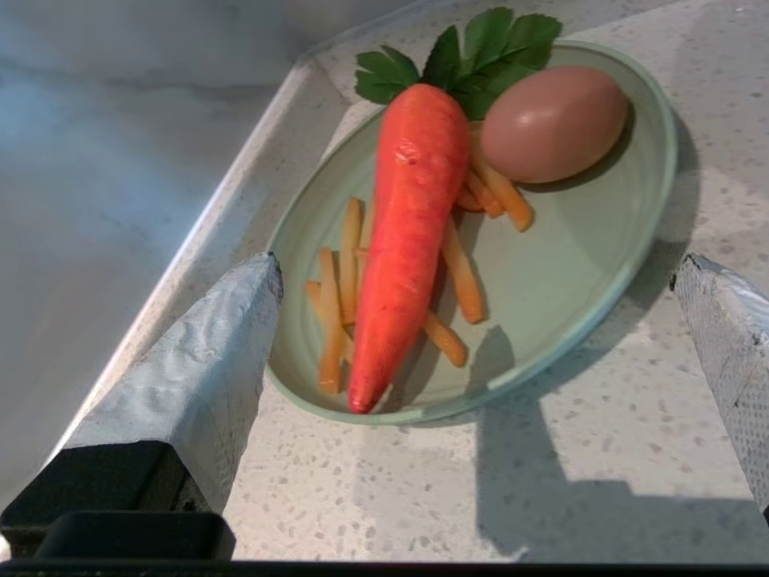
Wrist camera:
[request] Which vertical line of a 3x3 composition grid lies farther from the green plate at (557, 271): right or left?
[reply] left
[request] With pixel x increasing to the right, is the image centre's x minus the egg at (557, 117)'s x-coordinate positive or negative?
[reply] negative
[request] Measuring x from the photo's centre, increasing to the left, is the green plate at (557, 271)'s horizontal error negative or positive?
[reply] negative
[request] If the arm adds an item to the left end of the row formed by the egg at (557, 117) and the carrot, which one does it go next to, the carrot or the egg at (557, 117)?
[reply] the carrot
